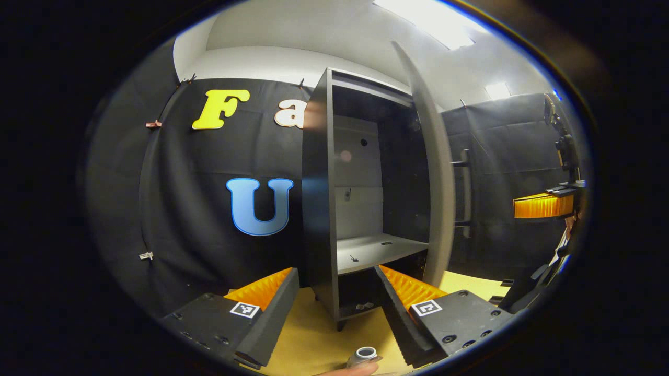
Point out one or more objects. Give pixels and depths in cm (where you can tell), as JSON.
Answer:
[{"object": "tan table", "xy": [313, 339]}, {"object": "dark cabinet", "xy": [316, 209], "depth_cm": 45.0}]

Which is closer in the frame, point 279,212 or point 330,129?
point 330,129

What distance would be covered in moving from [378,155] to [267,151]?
1.788 ft

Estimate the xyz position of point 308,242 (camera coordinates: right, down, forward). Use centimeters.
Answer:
(-9.0, 21.1, 56.9)

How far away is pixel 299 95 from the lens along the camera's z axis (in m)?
0.88

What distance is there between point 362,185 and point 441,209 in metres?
0.36

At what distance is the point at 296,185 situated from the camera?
80.5 cm

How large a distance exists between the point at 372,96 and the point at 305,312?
3.185ft

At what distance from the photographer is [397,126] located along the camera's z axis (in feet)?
2.09

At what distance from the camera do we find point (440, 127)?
0.43 meters

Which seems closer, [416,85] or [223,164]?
[416,85]

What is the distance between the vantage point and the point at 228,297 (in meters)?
0.08

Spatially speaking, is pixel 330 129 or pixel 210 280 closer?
pixel 330 129

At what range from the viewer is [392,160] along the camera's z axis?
26.97 inches

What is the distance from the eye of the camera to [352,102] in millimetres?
537

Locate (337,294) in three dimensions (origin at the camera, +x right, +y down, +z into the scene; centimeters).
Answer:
(1.1, 30.2, 35.1)

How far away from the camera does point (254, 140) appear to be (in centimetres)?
73.6

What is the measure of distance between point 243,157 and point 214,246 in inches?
19.96
